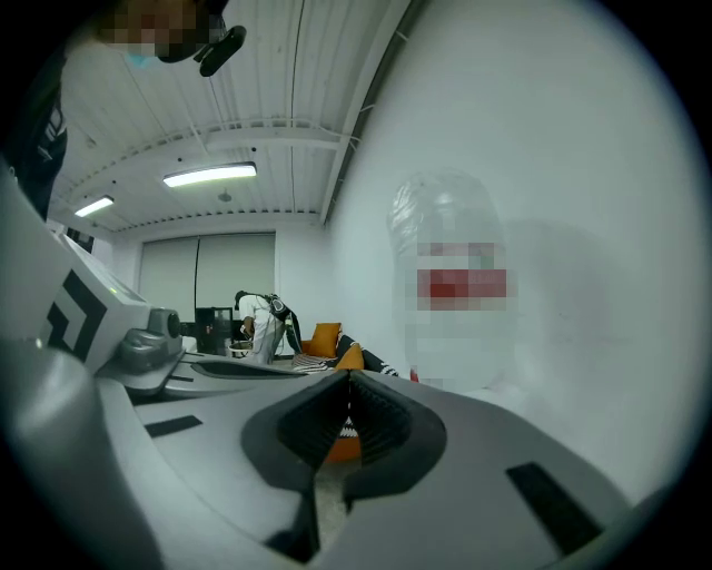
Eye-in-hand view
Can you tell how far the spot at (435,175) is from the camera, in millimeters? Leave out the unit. 291
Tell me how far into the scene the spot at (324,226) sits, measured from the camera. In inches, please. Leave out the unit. 124.5
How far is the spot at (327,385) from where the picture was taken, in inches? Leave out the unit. 3.4
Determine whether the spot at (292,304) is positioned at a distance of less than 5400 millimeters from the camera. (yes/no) Yes.
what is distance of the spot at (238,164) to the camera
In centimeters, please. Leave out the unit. 130.8
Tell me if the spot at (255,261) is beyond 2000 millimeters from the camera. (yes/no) Yes.
